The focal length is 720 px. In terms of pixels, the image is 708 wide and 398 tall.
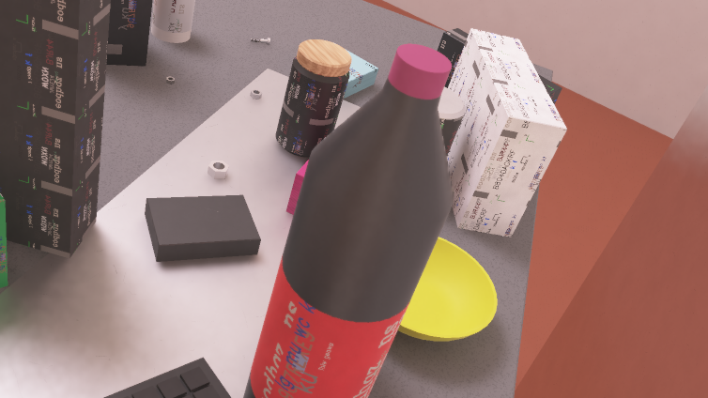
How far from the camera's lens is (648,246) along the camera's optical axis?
117.1 cm

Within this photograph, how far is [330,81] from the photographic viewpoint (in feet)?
2.519

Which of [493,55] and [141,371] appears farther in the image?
[493,55]

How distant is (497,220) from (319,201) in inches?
17.28

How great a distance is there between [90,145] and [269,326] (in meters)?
0.231

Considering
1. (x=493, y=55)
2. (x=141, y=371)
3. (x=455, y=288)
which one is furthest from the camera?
(x=493, y=55)

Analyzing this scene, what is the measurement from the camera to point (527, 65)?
83.0 cm

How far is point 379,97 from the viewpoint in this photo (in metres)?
0.386

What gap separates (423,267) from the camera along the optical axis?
0.432m

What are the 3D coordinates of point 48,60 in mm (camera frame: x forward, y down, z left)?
(507, -98, 216)

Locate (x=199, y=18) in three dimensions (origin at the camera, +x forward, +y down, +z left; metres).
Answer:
(1.041, -0.262, 0.224)

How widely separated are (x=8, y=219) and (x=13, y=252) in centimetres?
3.0

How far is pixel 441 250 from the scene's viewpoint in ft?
2.356

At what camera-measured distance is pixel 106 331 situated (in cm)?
56.9

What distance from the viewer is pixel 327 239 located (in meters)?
0.404

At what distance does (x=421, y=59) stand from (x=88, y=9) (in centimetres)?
25.9
